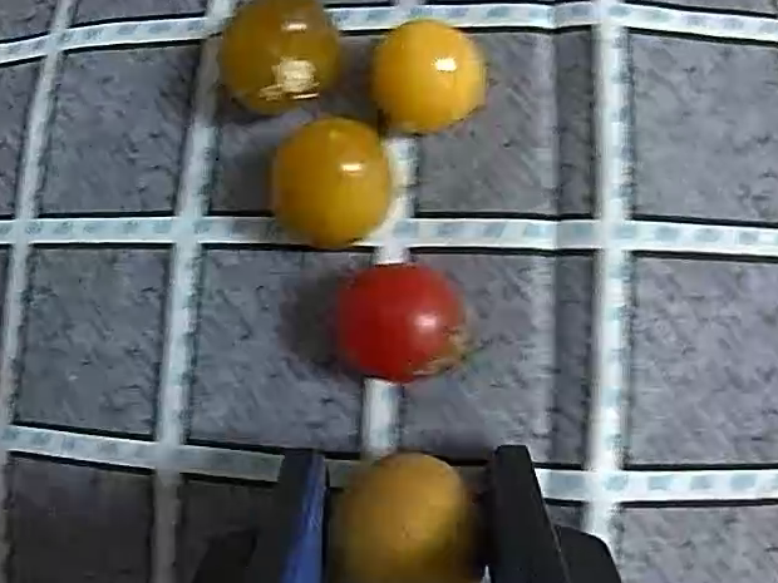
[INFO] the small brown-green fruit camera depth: 10.4 centimeters
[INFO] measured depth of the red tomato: 11.6 centimeters
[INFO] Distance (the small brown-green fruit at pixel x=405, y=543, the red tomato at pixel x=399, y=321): 3.3 centimeters
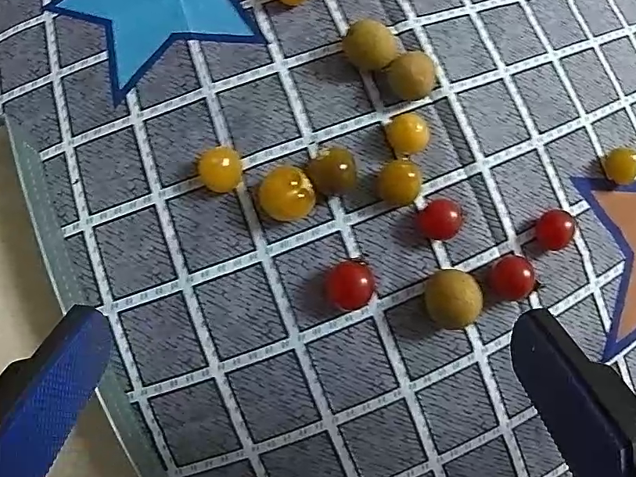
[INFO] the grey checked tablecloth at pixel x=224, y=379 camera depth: 20.3 centimeters
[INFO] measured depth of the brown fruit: 19.7 centimeters
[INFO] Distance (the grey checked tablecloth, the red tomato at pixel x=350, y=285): 7.2 centimeters
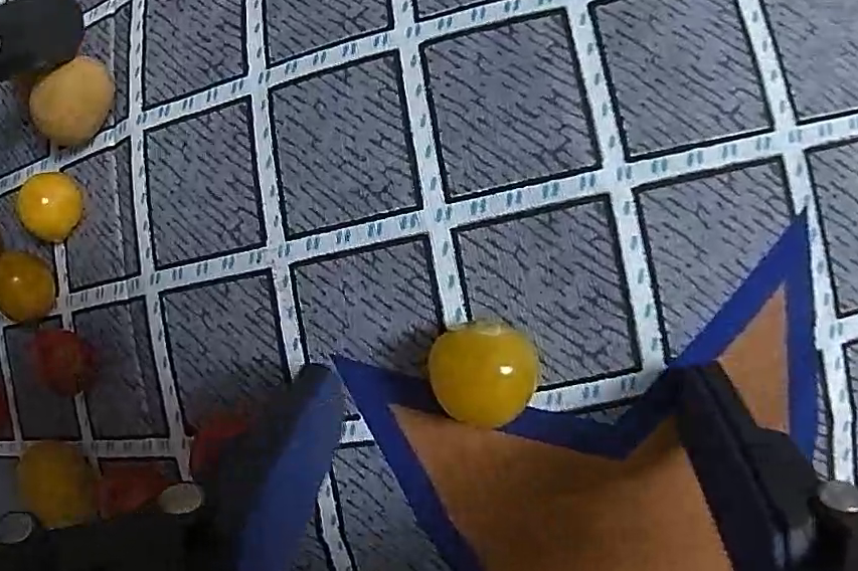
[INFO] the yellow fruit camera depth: 11.3 centimeters
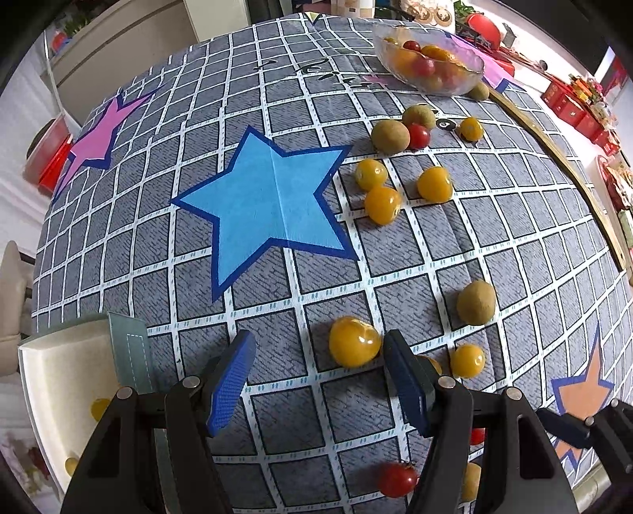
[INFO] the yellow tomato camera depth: 10.5 centimeters
